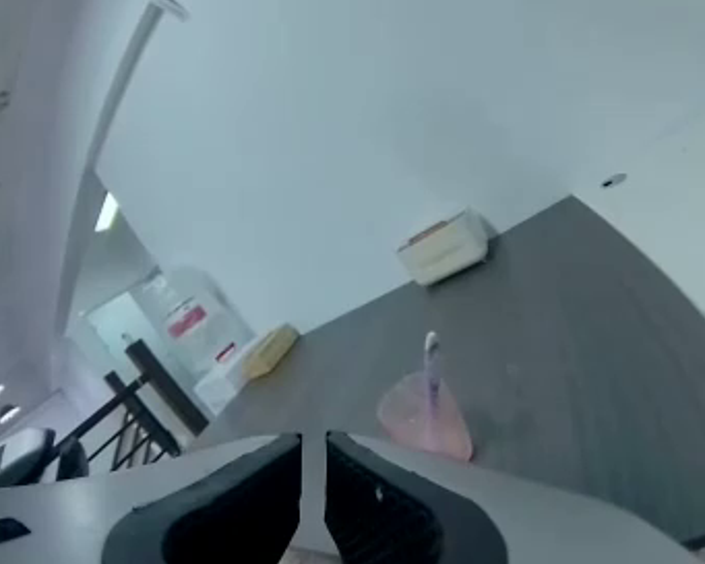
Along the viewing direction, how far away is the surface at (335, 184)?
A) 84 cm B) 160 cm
A)

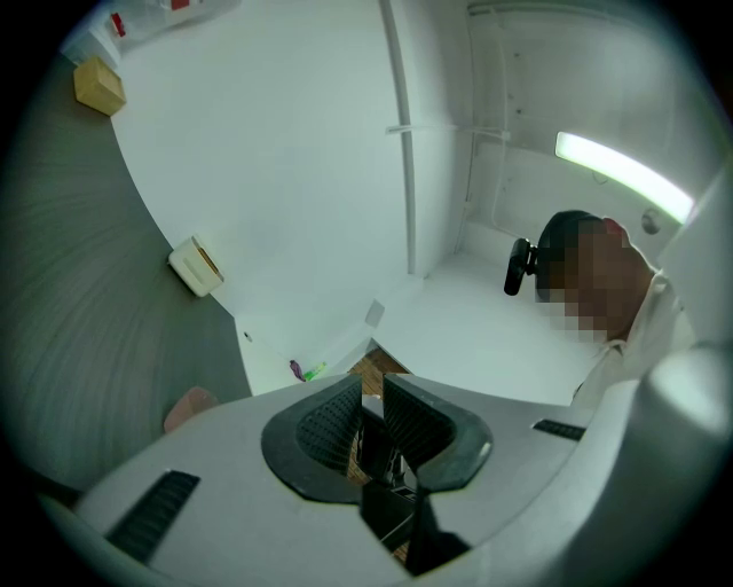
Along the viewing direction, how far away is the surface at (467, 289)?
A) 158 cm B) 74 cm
A)

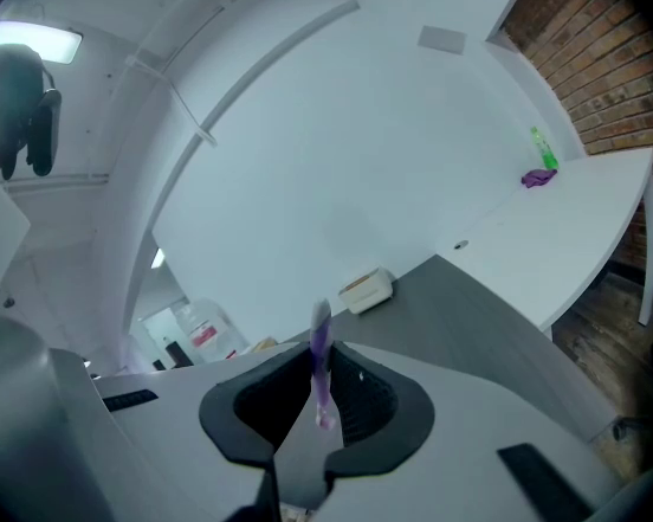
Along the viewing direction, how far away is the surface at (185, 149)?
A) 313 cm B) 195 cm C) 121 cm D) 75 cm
D)

